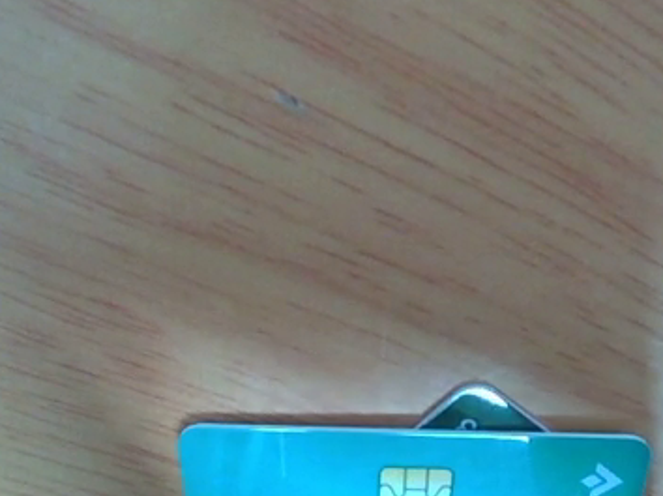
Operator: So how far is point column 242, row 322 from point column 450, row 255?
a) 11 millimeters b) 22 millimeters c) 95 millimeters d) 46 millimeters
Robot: b
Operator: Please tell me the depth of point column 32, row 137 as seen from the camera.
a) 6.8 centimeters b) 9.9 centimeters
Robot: a
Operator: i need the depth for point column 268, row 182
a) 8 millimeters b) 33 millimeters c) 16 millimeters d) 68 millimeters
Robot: d
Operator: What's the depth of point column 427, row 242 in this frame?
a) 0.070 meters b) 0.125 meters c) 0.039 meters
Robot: a
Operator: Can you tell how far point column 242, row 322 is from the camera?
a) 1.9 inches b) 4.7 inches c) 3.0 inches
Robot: c
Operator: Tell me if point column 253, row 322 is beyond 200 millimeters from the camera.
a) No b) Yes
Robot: a
